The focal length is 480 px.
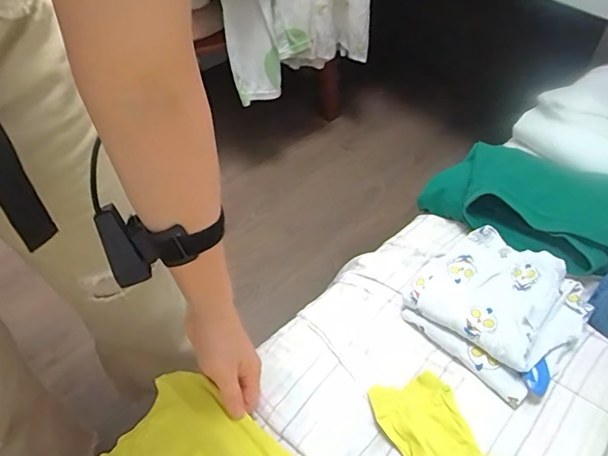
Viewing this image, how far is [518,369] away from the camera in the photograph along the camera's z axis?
47.7cm

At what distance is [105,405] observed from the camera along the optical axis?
1071 mm

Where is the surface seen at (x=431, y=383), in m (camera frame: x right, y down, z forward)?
(0.136, 0.165, 0.503)

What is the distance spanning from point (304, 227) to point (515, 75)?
0.696 m

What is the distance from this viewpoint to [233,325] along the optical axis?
458 millimetres

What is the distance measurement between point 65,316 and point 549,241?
102.2 centimetres

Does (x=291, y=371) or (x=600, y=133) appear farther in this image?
(x=600, y=133)

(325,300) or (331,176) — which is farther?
(331,176)

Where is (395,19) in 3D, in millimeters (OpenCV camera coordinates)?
(304, -691, 1575)

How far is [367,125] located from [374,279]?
4.319 feet

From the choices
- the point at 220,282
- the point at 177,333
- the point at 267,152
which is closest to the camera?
the point at 220,282

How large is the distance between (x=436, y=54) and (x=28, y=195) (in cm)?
139.1

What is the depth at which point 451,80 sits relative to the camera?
1.513 m

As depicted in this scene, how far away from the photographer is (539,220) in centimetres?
61.1

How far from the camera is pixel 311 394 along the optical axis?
515 mm

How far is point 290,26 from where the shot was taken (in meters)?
1.176

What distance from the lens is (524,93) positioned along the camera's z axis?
1232mm

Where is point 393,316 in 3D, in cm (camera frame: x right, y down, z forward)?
(10.9, 10.8, 57.7)

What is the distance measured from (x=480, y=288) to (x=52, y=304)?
0.975m

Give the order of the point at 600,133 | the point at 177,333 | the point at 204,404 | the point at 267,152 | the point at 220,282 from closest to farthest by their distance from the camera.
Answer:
the point at 220,282 → the point at 204,404 → the point at 177,333 → the point at 600,133 → the point at 267,152

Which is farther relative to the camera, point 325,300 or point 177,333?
point 177,333

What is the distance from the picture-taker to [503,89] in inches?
51.53

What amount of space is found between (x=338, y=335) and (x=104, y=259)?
0.913 feet
